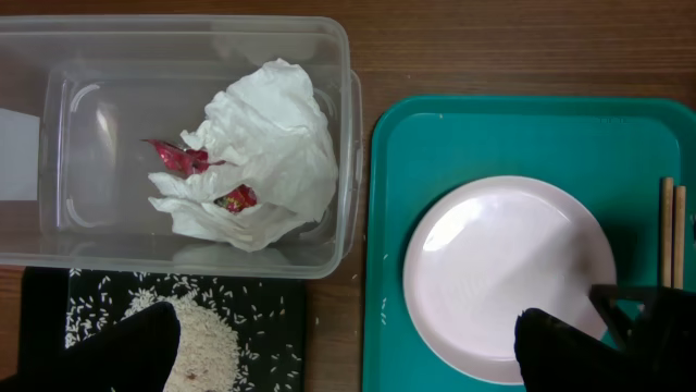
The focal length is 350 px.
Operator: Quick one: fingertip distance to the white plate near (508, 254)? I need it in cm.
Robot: around 27.8 cm
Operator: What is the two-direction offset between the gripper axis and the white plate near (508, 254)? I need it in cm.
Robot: right by 14.9 cm, down by 12.0 cm
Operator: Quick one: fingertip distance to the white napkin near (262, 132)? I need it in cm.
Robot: around 25.9 cm
